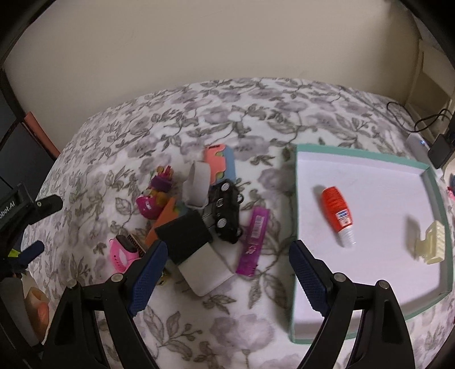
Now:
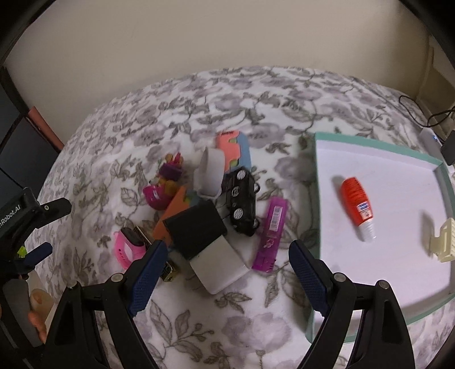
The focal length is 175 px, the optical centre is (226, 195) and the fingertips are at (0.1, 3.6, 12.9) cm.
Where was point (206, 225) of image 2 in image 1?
[199, 229]
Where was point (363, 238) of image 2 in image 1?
[343, 244]
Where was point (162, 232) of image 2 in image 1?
[154, 239]
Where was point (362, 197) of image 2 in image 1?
[341, 205]
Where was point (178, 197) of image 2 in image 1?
[168, 208]
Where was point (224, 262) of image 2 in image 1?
[210, 267]
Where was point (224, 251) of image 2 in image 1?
[210, 256]
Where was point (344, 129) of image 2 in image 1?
[328, 139]
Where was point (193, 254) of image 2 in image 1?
[182, 259]
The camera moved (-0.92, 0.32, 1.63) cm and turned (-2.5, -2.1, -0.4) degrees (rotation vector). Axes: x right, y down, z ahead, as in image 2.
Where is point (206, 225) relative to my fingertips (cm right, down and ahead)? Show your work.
In image 1: (199, 229)
Lens distortion: small
With the camera's turn undone = (199, 229) rotated by (2.5, 2.1, 0.4) degrees = (206, 221)
Shift in y = 221 - 225 = -4 px, too small to triangulate
Estimated depth ≈ 16.1 cm
Right of the camera = (x - centre x) × depth / focal length = (206 - 226) × 16.1 / 175 = -1.8 cm
Down from the camera = (y - centre y) × depth / focal length = (225 - 195) × 16.1 / 175 = 2.8 cm
Offset = (right, down, depth) - fingertips = (-1.8, 2.8, 16.1) - (0.1, 3.6, 12.9) = (-1.9, -0.8, 3.2) cm
Between the fingers? no
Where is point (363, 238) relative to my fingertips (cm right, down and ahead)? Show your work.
In image 1: (343, 244)
Lens distortion: too large to triangulate
Estimated depth ≈ 13.9 cm
Right of the camera ≈ 14.5 cm
Down from the camera ≈ 4.6 cm
Offset = (right, down, depth) - fingertips = (14.5, 4.6, 13.9) - (0.1, 3.6, 12.9) = (14.4, 1.0, 1.0) cm
Between the fingers? no
